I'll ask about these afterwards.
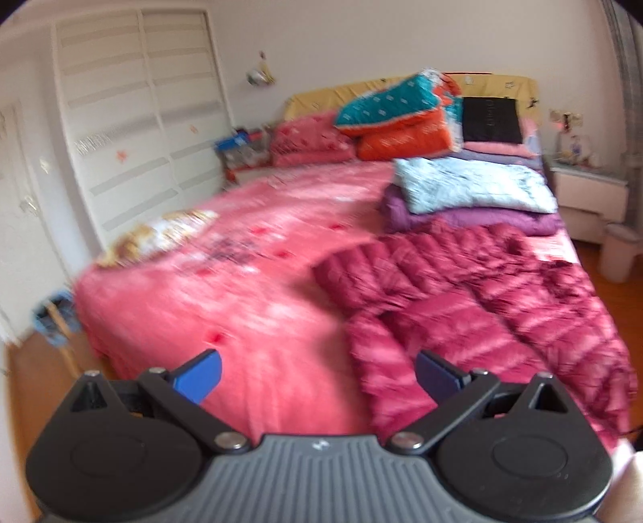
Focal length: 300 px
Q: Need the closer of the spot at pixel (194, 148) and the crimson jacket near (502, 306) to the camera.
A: The crimson jacket near (502, 306) is closer to the camera.
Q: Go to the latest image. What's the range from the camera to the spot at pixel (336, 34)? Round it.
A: 1.7 m.
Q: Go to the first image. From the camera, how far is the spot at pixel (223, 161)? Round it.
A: Estimated at 2.6 m.
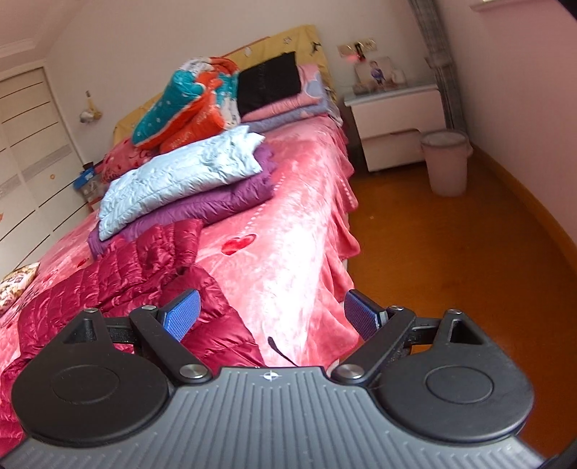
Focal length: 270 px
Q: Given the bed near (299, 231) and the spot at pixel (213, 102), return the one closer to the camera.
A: Should be the bed near (299, 231).
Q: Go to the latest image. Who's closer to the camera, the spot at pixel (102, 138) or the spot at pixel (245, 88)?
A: Pretty sure it's the spot at pixel (245, 88).
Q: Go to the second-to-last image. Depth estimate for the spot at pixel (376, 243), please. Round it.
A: Around 0.5 m.
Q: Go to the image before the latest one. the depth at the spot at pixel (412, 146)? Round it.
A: Approximately 1.4 m.
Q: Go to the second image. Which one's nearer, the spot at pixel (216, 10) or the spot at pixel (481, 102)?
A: That's the spot at pixel (481, 102).
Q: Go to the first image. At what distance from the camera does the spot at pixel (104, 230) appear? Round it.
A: Close to 1.8 m.
